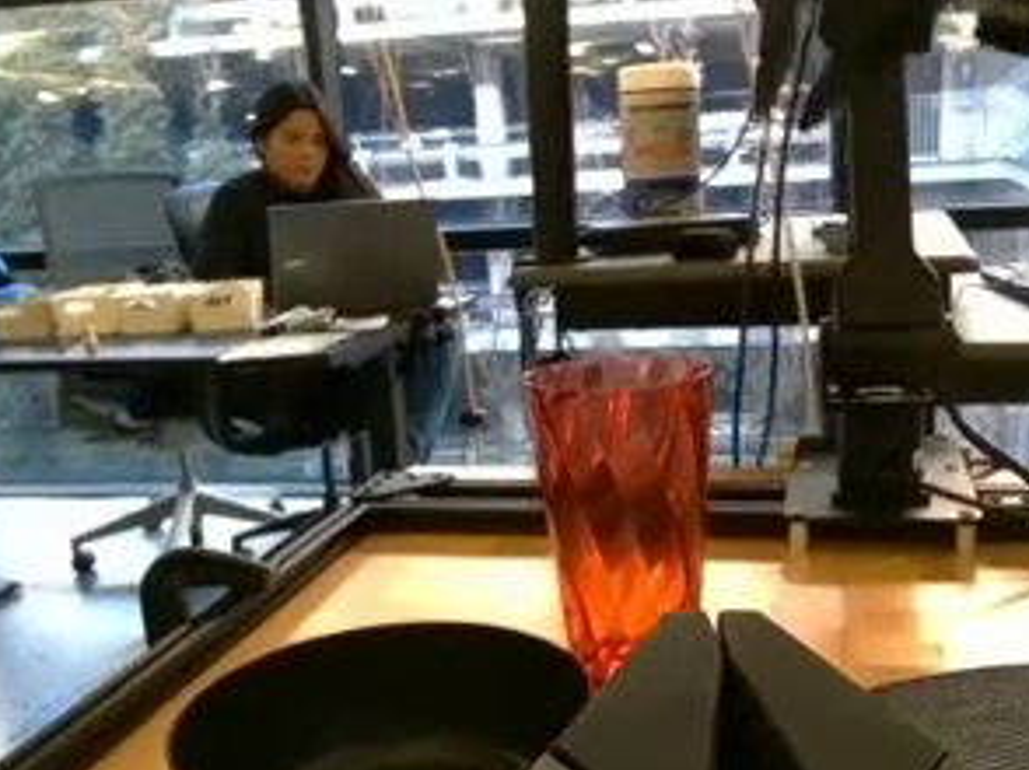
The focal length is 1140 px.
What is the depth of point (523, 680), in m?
0.48
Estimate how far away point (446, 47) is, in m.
3.29
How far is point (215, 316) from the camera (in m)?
2.32
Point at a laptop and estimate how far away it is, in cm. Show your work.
Location: (348, 246)
Edges: (274, 257), (439, 257)
Size in the image = 439 - 274 = 165 px
Physical size ~ 34.6 cm
Depth = focal length * physical size / size in the image = 1140 * 34.6 / 165 = 239.1 cm
